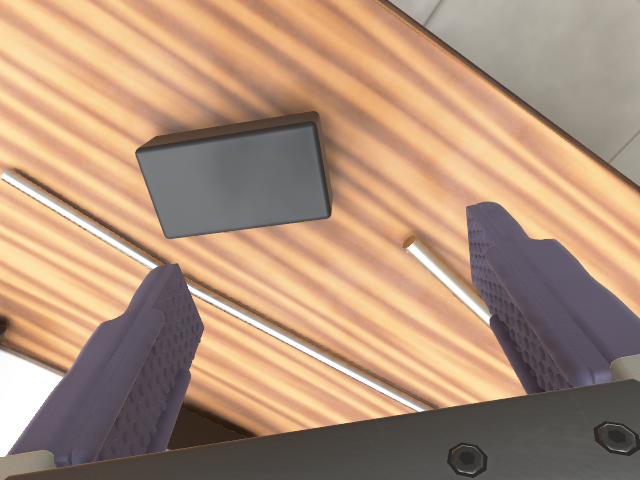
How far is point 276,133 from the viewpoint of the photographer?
210 mm

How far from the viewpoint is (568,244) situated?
0.26 meters

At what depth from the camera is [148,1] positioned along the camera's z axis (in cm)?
21.3

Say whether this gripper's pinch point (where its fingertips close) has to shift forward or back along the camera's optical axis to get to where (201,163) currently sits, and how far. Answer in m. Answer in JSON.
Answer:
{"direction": "forward", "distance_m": 0.066}

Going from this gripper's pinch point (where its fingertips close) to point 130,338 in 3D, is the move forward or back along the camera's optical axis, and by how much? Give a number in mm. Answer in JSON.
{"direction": "back", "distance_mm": 37}

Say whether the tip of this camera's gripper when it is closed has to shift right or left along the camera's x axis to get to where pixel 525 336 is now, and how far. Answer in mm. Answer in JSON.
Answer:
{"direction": "right", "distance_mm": 47}

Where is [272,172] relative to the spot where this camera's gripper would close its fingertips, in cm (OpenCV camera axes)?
(-2.5, -4.3, 6.6)

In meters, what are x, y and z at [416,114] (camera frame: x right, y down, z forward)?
(0.049, -0.064, 0.230)

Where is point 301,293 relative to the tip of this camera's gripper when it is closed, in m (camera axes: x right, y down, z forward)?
(-0.014, 0.023, 0.131)

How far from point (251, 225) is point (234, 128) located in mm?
49

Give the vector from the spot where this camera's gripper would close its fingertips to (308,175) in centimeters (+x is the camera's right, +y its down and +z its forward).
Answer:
(-0.8, -4.1, 6.6)

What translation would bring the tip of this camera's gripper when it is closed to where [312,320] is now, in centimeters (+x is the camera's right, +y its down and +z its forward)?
(-0.7, 4.2, 14.0)

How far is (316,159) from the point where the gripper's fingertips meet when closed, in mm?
79

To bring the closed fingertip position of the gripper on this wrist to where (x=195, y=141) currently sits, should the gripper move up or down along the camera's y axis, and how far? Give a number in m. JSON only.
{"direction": "up", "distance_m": 0.057}

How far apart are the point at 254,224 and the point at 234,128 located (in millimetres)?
49

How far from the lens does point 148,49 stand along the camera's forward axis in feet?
0.73

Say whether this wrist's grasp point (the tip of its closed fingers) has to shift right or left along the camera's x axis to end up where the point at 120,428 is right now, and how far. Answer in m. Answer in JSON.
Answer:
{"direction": "left", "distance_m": 0.047}

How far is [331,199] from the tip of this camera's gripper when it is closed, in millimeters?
91

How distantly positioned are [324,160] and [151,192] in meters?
0.09

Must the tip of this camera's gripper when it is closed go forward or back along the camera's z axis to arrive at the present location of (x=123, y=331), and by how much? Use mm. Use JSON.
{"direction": "back", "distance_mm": 35}
